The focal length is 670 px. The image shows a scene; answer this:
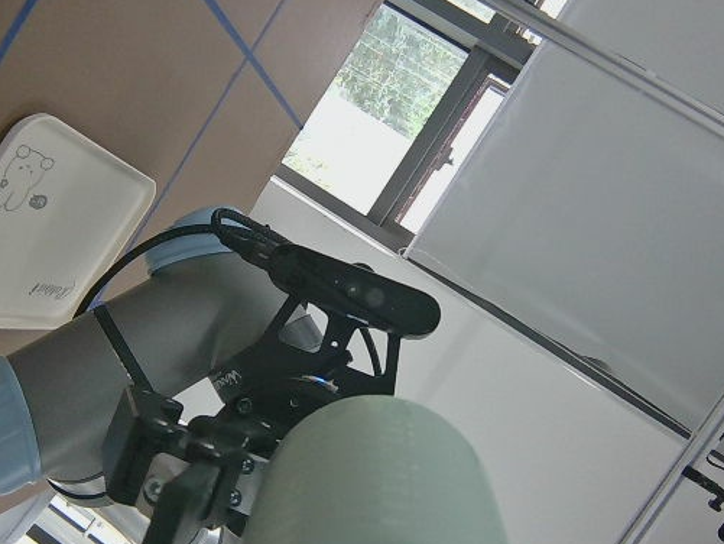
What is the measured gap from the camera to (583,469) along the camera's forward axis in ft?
7.91

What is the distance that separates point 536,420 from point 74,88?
214.8 cm

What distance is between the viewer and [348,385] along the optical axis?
34.6 centimetres

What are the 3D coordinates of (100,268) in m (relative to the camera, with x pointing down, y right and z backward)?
(-0.005, -0.345, -0.867)

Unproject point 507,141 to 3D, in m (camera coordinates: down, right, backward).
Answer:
(-0.477, 0.531, -2.499)

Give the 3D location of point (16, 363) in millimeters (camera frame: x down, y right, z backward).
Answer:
(55, -207, -390)

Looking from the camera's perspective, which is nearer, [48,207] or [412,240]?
[48,207]

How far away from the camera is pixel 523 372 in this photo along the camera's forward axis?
2.44 m

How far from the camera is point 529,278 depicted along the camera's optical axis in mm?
2503

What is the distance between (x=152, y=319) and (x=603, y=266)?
2288 millimetres

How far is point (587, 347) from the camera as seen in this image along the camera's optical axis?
2483 mm

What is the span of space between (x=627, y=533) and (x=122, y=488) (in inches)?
47.30

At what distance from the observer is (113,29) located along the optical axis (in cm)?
61.3

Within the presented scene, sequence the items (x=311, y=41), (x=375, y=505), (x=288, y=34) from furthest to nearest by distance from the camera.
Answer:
(x=311, y=41) → (x=288, y=34) → (x=375, y=505)

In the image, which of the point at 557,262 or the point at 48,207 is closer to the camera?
the point at 48,207

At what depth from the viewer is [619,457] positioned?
2398mm

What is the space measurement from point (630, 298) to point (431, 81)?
111.8 centimetres

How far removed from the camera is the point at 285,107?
1.14 metres

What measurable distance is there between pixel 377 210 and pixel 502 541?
254.9cm

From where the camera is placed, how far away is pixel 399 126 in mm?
2717

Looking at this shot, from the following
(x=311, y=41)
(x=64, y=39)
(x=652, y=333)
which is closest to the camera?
(x=64, y=39)

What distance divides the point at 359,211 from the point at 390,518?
2557 mm

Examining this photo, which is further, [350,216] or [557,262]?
[350,216]
